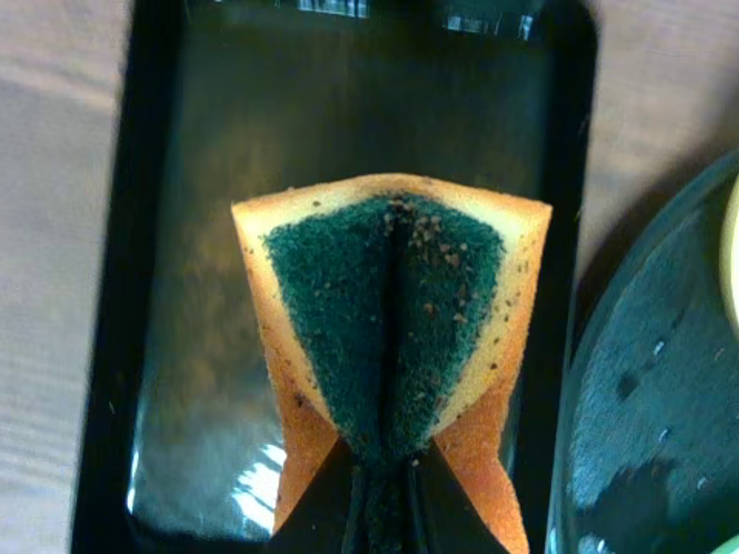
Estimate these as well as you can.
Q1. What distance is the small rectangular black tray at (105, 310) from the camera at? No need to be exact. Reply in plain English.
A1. The camera is 199 mm from the small rectangular black tray at (105, 310).

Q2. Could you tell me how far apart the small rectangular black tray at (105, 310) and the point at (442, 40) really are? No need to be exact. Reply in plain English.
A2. About 191 mm.

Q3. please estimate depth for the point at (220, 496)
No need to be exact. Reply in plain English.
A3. Approximately 230 mm.

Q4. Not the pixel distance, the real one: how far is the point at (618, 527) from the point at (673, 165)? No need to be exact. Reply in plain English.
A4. 179 mm or so.

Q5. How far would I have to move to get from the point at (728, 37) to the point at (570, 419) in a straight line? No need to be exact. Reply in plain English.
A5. They're about 206 mm apart.

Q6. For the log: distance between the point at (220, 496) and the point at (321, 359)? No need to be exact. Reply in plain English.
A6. It's about 179 mm.

